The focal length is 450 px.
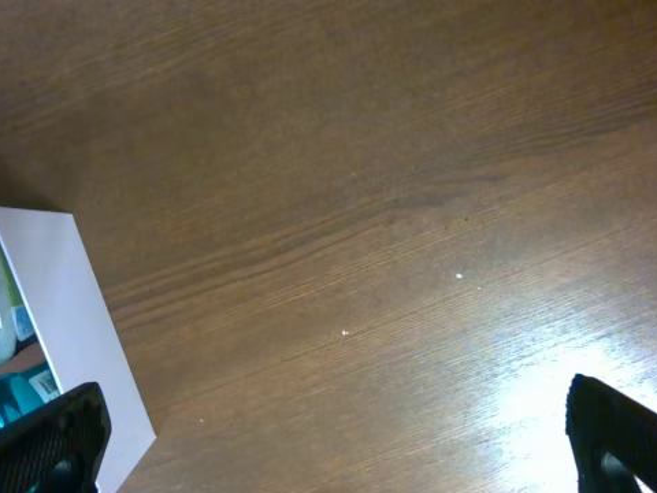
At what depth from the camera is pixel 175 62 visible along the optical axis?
13.51 inches

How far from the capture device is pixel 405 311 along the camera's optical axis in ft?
1.17

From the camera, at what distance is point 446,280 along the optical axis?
14.11 inches

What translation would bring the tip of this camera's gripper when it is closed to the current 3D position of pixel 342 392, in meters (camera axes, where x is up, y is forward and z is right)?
(-0.082, 0.262, 0.013)

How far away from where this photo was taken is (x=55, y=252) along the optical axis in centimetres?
30.1

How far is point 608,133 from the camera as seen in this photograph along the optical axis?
1.187 ft

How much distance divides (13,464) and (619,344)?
41.8 centimetres

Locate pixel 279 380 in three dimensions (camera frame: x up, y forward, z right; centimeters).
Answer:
(-10.6, 35.4, -3.9)

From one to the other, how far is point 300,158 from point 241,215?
6.5cm

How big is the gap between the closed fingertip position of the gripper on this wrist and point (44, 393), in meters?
0.23

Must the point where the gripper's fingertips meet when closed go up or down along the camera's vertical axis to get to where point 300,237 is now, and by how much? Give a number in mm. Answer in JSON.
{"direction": "up", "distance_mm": 42}

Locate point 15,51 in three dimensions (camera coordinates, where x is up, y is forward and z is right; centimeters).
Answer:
(15.2, 33.7, -24.3)

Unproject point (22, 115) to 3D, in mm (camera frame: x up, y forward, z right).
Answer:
(102, 338, -238)

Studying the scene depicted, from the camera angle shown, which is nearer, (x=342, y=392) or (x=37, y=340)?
(x=37, y=340)

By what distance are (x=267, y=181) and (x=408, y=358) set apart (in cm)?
18.0

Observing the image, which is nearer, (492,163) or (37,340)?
(37,340)

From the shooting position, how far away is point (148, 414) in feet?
1.15

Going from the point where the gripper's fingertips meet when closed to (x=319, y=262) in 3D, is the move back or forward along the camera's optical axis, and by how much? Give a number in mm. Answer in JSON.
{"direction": "forward", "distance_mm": 258}

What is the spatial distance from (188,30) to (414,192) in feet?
0.71

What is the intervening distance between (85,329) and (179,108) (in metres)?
0.18

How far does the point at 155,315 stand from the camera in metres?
0.35

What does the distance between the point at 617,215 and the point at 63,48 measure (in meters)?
0.46

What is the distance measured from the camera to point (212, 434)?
0.35 meters

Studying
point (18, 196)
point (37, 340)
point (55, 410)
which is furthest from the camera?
point (18, 196)

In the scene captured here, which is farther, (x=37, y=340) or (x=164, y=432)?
(x=164, y=432)

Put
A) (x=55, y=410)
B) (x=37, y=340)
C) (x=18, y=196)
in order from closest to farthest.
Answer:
(x=55, y=410) < (x=37, y=340) < (x=18, y=196)

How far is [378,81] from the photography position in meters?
0.35
